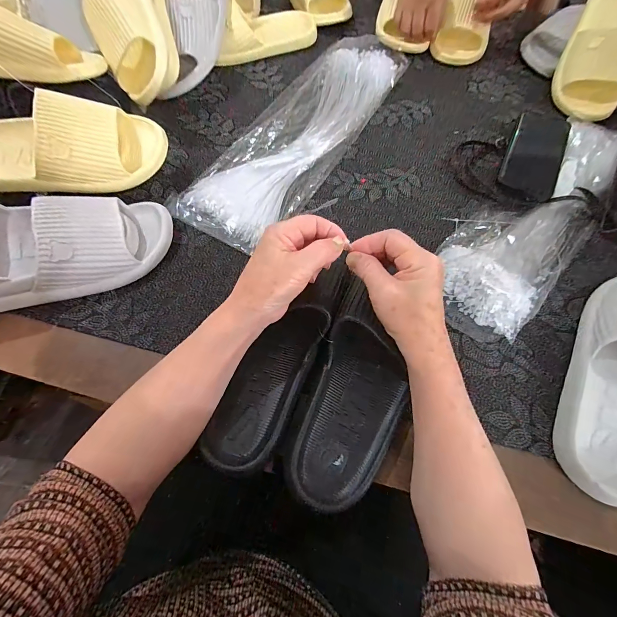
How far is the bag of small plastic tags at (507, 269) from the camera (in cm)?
39.9
